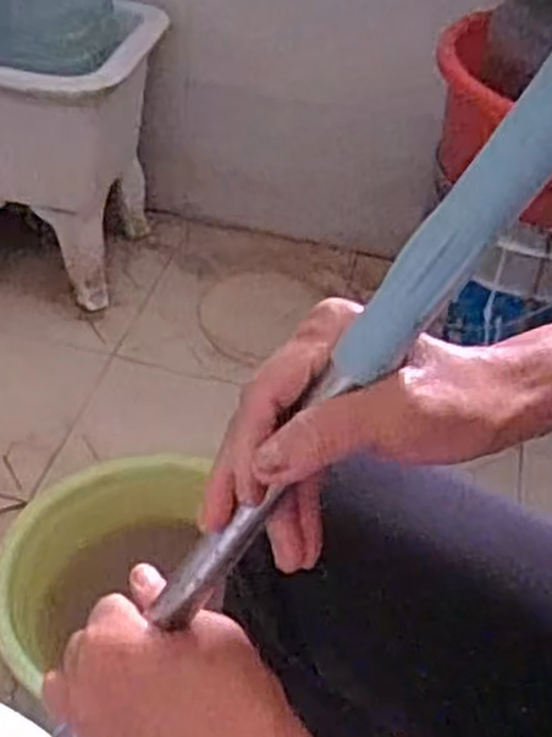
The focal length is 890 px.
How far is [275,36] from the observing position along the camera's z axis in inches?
53.40

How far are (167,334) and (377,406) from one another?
1.020 metres

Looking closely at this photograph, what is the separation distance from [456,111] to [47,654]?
2.336ft

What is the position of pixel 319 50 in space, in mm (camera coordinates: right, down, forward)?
(63, -480, 1389)

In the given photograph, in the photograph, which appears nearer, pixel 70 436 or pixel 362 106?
pixel 70 436

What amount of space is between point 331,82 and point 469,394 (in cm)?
119.0

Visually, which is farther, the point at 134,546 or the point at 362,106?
the point at 362,106

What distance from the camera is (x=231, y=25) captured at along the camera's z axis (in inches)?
52.00

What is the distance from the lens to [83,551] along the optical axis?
926 millimetres

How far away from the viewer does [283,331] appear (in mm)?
1297

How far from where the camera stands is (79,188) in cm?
138.9

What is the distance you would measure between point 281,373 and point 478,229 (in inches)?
3.43

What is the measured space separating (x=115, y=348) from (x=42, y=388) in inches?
5.17

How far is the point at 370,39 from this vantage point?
139.1 cm

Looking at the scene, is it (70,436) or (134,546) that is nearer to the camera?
(134,546)

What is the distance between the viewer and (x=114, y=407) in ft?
3.911

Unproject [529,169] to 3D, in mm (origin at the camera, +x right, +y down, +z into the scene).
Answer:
(83, -65, 303)

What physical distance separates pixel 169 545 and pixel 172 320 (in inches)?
18.67

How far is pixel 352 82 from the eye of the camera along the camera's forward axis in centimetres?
143.9

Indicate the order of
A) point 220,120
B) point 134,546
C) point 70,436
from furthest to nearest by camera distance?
point 220,120
point 70,436
point 134,546

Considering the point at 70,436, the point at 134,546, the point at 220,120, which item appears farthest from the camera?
the point at 220,120

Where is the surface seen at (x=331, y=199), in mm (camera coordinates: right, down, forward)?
(92, -285, 1543)

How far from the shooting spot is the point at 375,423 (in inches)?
12.57
